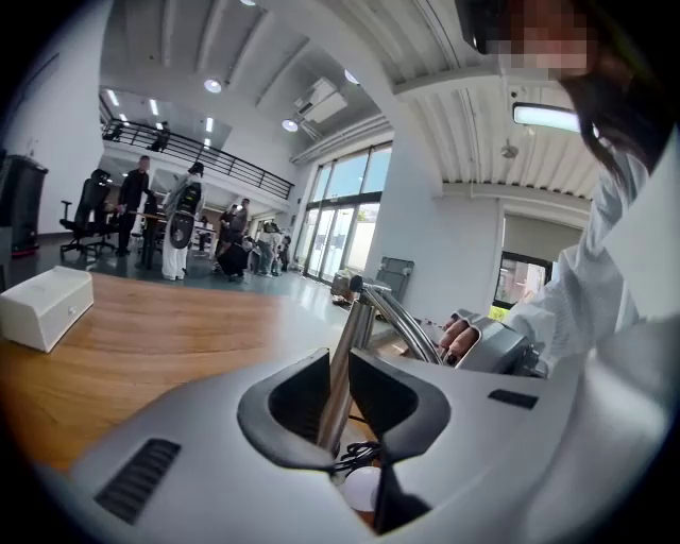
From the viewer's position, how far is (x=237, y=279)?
2558 millimetres

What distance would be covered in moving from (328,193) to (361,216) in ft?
5.693

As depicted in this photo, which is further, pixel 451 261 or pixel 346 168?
pixel 346 168

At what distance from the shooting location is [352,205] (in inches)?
167.52

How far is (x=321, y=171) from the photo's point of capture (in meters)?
5.490

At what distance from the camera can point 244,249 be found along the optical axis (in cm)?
255.0

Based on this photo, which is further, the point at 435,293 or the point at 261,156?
the point at 261,156

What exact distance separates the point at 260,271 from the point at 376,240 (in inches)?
105.14

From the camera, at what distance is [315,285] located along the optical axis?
411.6 centimetres

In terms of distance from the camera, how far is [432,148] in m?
1.644

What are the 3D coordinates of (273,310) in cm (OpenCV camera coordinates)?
(-27.4, 16.0, 63.0)

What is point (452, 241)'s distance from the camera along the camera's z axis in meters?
2.262

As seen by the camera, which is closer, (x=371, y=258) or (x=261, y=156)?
(x=371, y=258)

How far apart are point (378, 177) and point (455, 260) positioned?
9.502ft

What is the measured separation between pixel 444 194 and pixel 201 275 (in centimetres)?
428.6

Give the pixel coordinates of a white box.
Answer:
[44,306]

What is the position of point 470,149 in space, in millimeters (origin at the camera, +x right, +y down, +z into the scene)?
(1657, -1567, 1392)

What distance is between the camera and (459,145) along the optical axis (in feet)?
4.627
